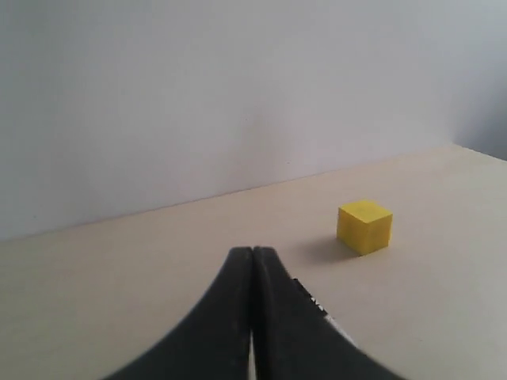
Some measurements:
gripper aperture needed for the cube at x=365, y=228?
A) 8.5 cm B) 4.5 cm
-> A) 8.5 cm
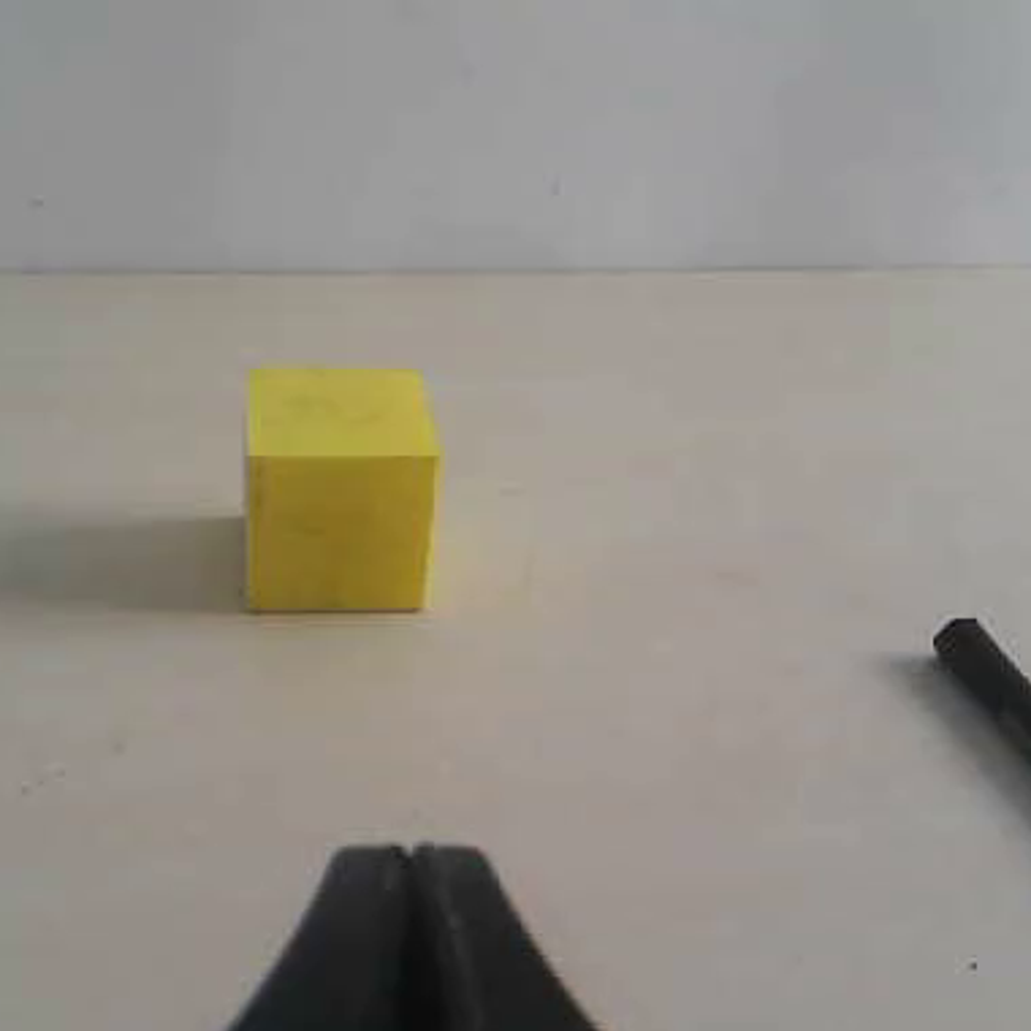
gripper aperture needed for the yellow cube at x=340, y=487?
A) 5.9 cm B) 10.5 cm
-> A) 5.9 cm
